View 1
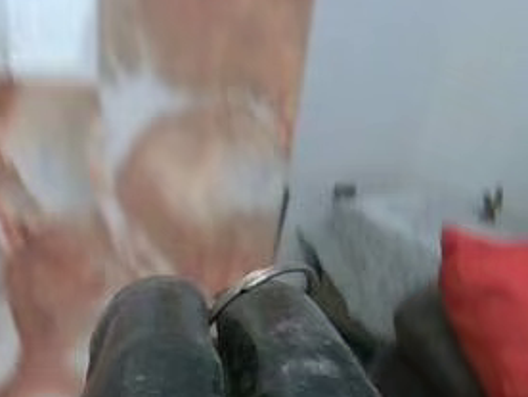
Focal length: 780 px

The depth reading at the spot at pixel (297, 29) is 36 cm.
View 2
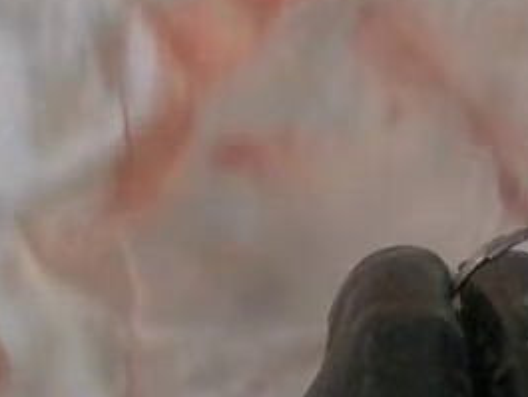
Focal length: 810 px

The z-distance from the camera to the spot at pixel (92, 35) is 26 cm.
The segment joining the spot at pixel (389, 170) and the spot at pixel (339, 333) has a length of 32 cm.
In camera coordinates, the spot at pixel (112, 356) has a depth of 34 cm.
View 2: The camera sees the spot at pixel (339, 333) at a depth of 7 cm.
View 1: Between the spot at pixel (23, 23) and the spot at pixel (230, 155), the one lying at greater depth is the spot at pixel (230, 155).
